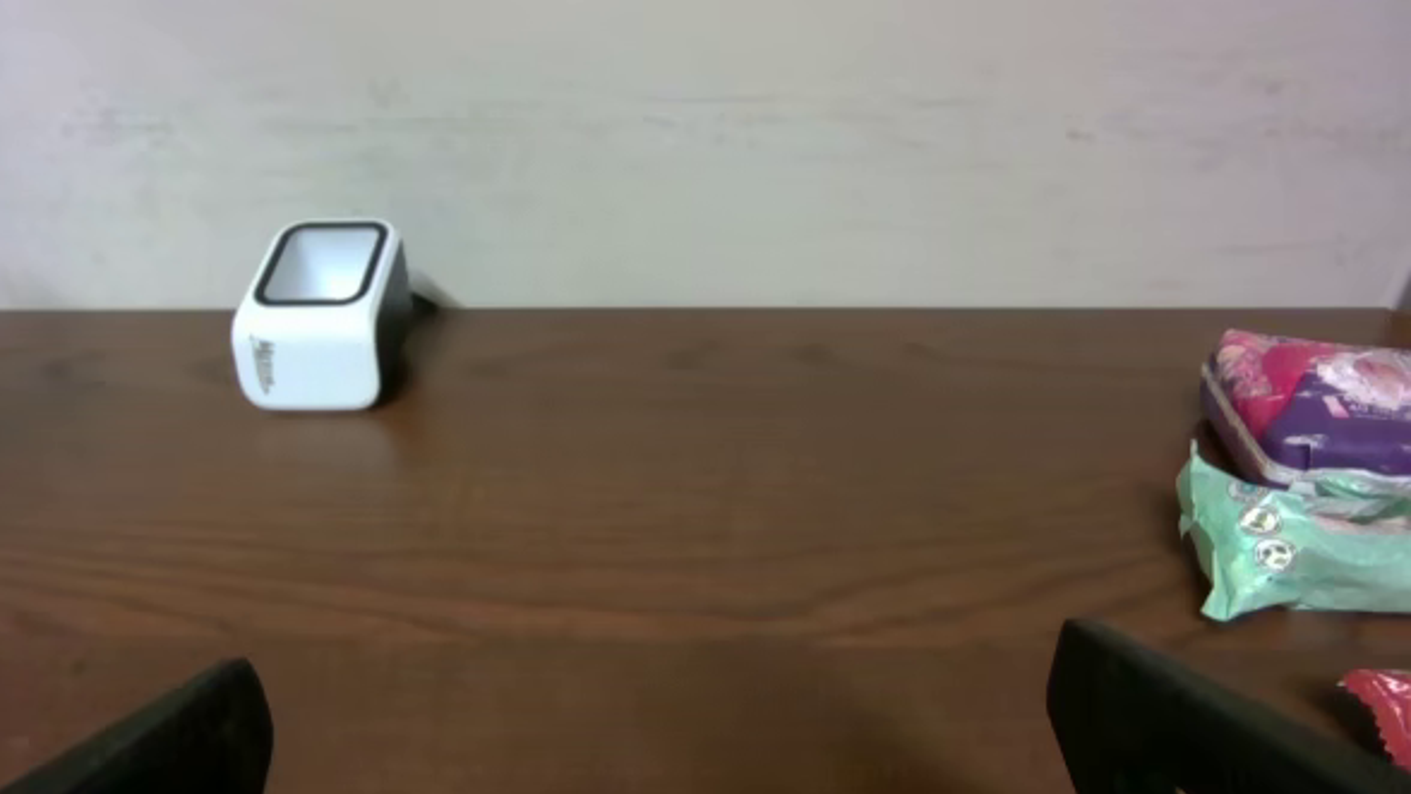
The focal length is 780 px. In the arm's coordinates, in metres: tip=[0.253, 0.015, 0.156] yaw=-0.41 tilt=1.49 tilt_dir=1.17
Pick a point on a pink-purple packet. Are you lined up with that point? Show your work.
Pink-purple packet: pixel (1311, 399)
Going straight down, the gripper lands: below the picture
Gap right in the picture ≈ 0.318 m
Gap up in the picture ≈ 0.265 m
Picture right, in the arm's axes = (cos(yaw), sin(yaw)) = (cos(-0.41), sin(-0.41)) = (0.917, -0.399)
Picture up, in the arm's axes = (-sin(yaw), cos(yaw)) = (0.399, 0.917)
Move = gap right * picture right + gap up * picture up = 0.318 * (0.917, -0.399) + 0.265 * (0.399, 0.917) = (0.397, 0.116) m
Target = tip + move = (0.253, 0.015) + (0.397, 0.116) = (0.650, 0.131) m
Distance to move = sqrt(0.397^2 + 0.116^2) = 0.414 m
Lined up (within 0.02 m)? 0.414 >= 0.02, so no
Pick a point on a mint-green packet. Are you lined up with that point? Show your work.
Mint-green packet: pixel (1292, 531)
Going straight down, the gripper lands: below the picture
Gap right in the picture ≈ 0.265 m
Gap up in the picture ≈ 0.190 m
Picture right, in the arm's axes = (cos(yaw), sin(yaw)) = (cos(-0.41), sin(-0.41)) = (0.917, -0.399)
Picture up, in the arm's axes = (-sin(yaw), cos(yaw)) = (0.399, 0.917)
Move = gap right * picture right + gap up * picture up = 0.265 * (0.917, -0.399) + 0.190 * (0.399, 0.917) = (0.319, 0.068) m
Target = tip + move = (0.253, 0.015) + (0.319, 0.068) = (0.572, 0.083) m
Distance to move = sqrt(0.319^2 + 0.068^2) = 0.326 m
Lined up (within 0.02 m)? 0.326 >= 0.02, so no
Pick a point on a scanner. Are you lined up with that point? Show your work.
Scanner: pixel (320, 320)
Going straight down, the gripper lands: below the picture
Gap right in the picture ≈ -0.190 m
Gap up in the picture ≈ 0.359 m
Picture right, in the arm's axes = (cos(yaw), sin(yaw)) = (cos(-0.41), sin(-0.41)) = (0.917, -0.399)
Picture up, in the arm's axes = (-sin(yaw), cos(yaw)) = (0.399, 0.917)
Move = gap right * picture right + gap up * picture up = -0.190 * (0.917, -0.399) + 0.359 * (0.399, 0.917) = (-0.031, 0.405) m
Target = tip + move = (0.253, 0.015) + (-0.031, 0.405) = (0.222, 0.420) m
Distance to move = sqrt((-0.031)^2 + 0.405^2) = 0.406 m
Lined up (within 0.02 m)? 0.406 >= 0.02, so no
